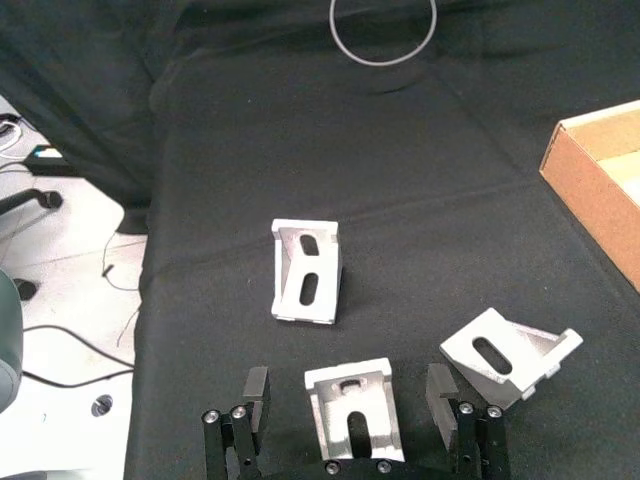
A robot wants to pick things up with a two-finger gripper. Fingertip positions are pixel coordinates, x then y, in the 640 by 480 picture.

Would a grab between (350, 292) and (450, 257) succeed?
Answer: No

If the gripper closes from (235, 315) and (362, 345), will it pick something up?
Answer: No

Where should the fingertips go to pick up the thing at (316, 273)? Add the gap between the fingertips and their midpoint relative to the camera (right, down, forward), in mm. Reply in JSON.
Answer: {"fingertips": [[259, 275], [360, 282]], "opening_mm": 58, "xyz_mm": [-6, 21, 222]}

